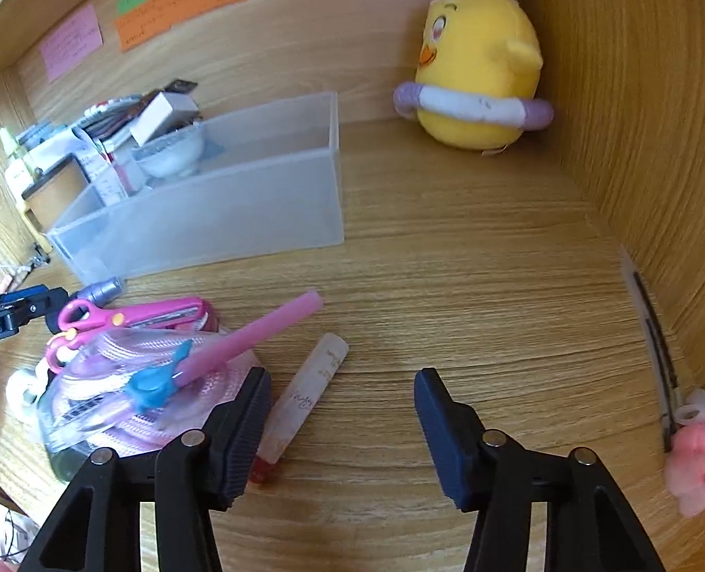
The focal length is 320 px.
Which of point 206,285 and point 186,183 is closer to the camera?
point 186,183

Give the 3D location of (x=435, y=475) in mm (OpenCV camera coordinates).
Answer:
(36, 79, 115)

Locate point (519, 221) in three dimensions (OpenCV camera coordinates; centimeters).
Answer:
(12.7, -5.0, 21.9)

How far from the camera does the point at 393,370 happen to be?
154 mm

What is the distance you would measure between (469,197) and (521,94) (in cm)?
11.4

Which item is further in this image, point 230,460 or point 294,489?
point 294,489

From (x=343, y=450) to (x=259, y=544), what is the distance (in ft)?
0.193

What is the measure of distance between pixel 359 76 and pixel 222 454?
429 millimetres

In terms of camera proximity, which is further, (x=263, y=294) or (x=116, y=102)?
(x=116, y=102)

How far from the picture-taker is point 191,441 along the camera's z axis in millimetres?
69

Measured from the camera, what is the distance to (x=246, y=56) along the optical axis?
0.330 metres

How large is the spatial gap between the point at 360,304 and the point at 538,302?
4.20 inches

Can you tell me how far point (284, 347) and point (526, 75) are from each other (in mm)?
285

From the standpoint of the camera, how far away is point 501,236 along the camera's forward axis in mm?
210

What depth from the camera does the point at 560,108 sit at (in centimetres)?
23.5

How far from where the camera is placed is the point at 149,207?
7.31 inches

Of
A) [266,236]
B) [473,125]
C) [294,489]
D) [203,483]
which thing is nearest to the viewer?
[203,483]

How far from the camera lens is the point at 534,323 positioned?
0.520ft

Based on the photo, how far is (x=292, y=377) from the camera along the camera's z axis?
0.159 metres

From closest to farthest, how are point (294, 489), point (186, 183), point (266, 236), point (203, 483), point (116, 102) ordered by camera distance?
point (203, 483) → point (294, 489) → point (186, 183) → point (266, 236) → point (116, 102)

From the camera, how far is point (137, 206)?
183 mm

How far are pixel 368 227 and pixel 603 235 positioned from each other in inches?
7.48

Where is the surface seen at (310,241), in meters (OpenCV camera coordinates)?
(-0.029, -0.031, 0.222)
